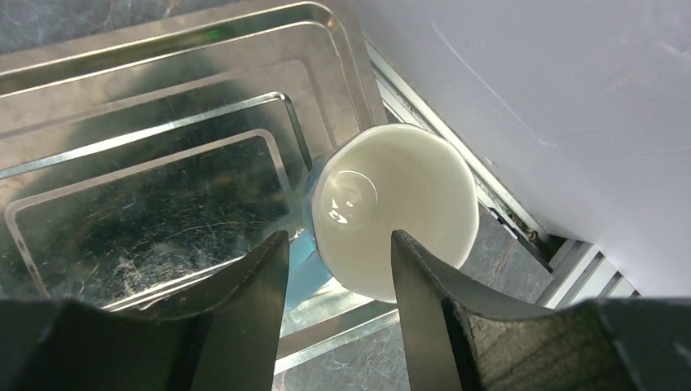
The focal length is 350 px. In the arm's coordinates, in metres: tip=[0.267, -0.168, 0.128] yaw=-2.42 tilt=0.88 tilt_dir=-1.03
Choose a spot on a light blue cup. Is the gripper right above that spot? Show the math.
Light blue cup: at (391, 208)
Going straight down, the gripper lands at: (310, 215)
Gap right in the picture ≈ 0.038 m
Gap up in the picture ≈ 0.009 m
Picture right, in the arm's axes = (cos(yaw), sin(yaw)) = (cos(-2.42), sin(-2.42)) = (-0.751, -0.661)
Picture up, in the arm's axes = (-sin(yaw), cos(yaw)) = (0.661, -0.751)
Move = gap right × picture right + gap up × picture up = 0.038 × (-0.751, -0.661) + 0.009 × (0.661, -0.751) = (-0.023, -0.032) m
New position = tip + move = (0.267, -0.168) + (-0.023, -0.032) = (0.244, -0.200) m
Distance to move = √((-0.023)² + (-0.032)²) = 0.039 m
Lined up (within 0.02 m)? 0.039 ≥ 0.02, so no
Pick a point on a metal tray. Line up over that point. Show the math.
Metal tray: at (147, 187)
Going straight down, the gripper lands at: (310, 215)
Gap right in the picture ≈ -0.113 m
Gap up in the picture ≈ 0.022 m
Picture right, in the arm's axes = (cos(yaw), sin(yaw)) = (cos(-2.42), sin(-2.42)) = (-0.751, -0.661)
Picture up, in the arm's axes = (-sin(yaw), cos(yaw)) = (0.661, -0.751)
Move = gap right × picture right + gap up × picture up = -0.113 × (-0.751, -0.661) + 0.022 × (0.661, -0.751) = (0.099, 0.058) m
New position = tip + move = (0.267, -0.168) + (0.099, 0.058) = (0.366, -0.110) m
Distance to move = √(0.099² + 0.058²) = 0.115 m
Already lined up (within 0.02 m)? 0.115 ≥ 0.02, so no
